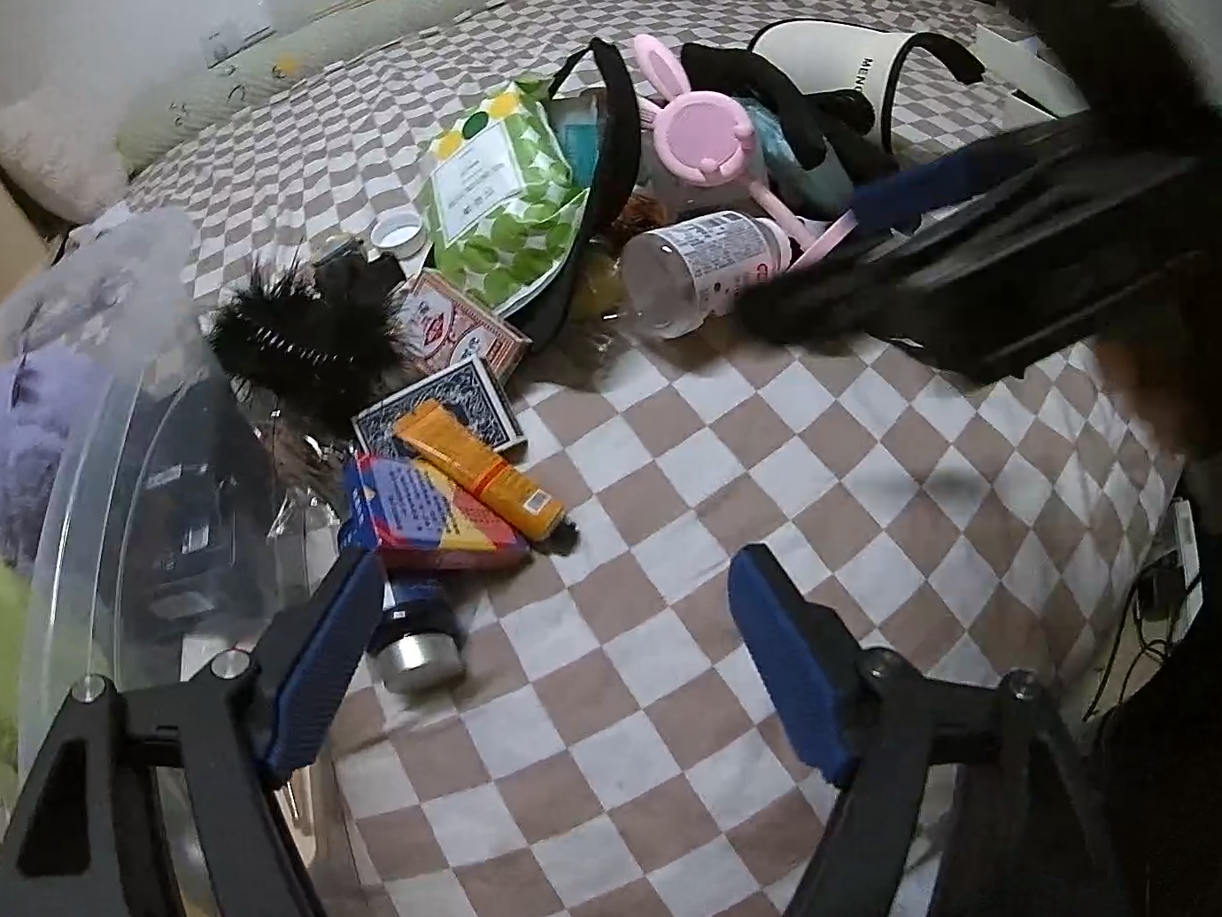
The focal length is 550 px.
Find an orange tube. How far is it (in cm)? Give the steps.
Location: (477, 468)
Opposite edges: (407, 413), (553, 534)
Size in pixels = √((553 − 407)² + (534 − 413)²) = 190 px
Physical size ≈ 10.2 cm
Distance from the camera = focal length × physical size / size in pixels = 550 × 10.2 / 190 = 29.5 cm
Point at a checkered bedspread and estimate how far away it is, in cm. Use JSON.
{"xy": [690, 512], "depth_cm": 27.8}
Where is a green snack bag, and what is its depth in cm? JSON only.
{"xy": [504, 193], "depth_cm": 32.5}
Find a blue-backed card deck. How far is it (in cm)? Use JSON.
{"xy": [474, 395], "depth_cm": 31.4}
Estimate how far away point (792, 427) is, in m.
0.294
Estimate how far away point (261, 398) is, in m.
0.326
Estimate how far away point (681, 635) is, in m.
0.241
